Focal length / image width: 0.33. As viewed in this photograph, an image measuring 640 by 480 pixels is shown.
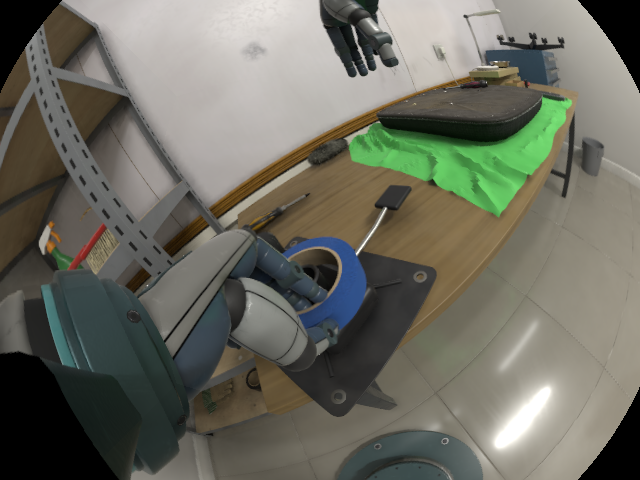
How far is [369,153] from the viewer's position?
0.549m

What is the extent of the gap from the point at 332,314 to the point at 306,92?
0.786 meters

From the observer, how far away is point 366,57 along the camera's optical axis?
0.216 metres

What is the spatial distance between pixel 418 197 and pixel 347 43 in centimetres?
26.4

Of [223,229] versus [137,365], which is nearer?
[137,365]

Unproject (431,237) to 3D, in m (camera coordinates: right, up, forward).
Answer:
(0.146, 0.003, 0.252)

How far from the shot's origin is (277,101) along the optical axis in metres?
0.638

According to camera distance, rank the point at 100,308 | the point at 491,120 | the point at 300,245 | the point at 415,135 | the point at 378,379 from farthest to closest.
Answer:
1. the point at 378,379
2. the point at 415,135
3. the point at 491,120
4. the point at 300,245
5. the point at 100,308

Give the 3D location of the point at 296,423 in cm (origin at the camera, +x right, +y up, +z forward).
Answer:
(-10.7, -83.7, 71.0)

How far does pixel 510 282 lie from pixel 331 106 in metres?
1.132

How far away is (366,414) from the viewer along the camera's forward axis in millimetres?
643

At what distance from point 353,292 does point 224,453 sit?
4.316 feet

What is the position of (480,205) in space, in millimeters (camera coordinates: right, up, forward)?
(232, 50, 243)

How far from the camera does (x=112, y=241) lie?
293mm

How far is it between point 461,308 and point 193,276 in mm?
1043

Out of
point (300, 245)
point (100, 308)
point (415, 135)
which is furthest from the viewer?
point (415, 135)

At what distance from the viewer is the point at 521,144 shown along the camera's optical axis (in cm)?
28.1

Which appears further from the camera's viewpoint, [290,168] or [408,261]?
[290,168]

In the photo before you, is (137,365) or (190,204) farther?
(190,204)

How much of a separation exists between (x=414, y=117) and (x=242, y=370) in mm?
847

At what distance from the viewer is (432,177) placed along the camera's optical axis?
32.5 cm

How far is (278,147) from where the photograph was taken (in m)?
0.721

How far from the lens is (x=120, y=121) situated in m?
0.430
